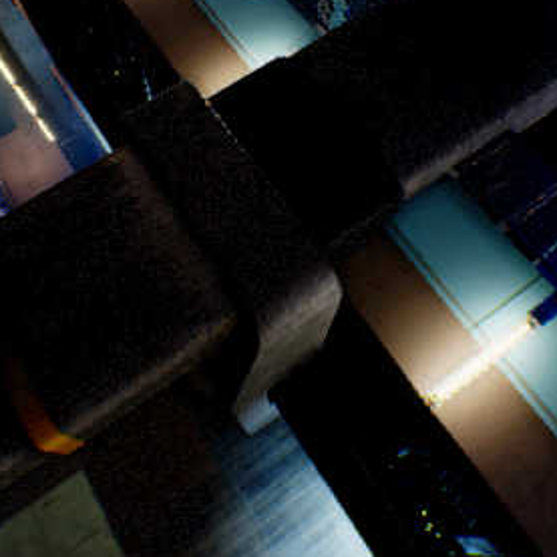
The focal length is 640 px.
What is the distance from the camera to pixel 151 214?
941cm

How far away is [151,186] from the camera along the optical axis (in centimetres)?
954

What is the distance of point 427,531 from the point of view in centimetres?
1221

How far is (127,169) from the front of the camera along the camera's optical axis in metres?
9.63

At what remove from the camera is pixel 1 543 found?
1738 centimetres

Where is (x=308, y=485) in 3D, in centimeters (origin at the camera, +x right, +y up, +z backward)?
(71, -497, -1760)

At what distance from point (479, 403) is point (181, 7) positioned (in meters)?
8.38

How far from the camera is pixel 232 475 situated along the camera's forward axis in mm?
17696

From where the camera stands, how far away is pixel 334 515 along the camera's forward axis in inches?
686

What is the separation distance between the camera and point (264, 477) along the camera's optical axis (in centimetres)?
1767

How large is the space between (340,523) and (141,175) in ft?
37.0

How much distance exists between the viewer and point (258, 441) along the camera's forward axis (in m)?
17.9

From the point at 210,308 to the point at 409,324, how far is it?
2890 millimetres

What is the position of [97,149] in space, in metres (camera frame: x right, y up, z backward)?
(-8.36, 6.00, -28.74)

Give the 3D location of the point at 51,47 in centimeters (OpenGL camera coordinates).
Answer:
(-578, 586, -1528)
